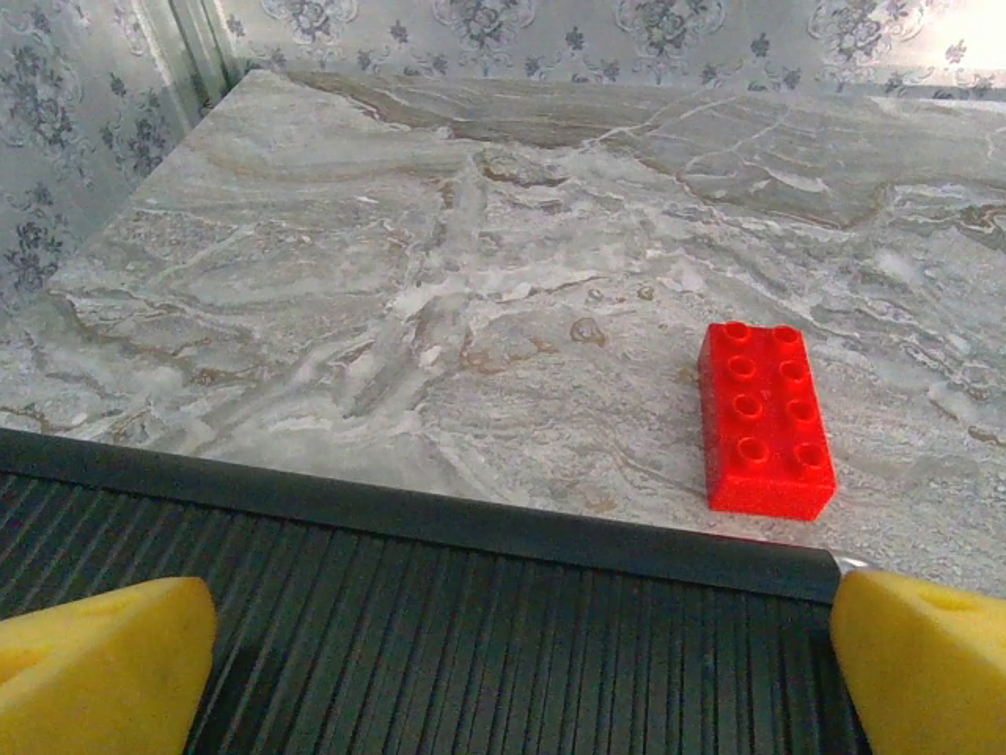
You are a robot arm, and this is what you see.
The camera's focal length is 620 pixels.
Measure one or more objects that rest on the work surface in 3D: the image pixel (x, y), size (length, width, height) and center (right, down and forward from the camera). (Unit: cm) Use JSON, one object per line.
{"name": "red toy brick", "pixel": [767, 453], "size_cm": [6.2, 3.4, 2.3], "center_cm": [8.1, 1.3, 19.7]}

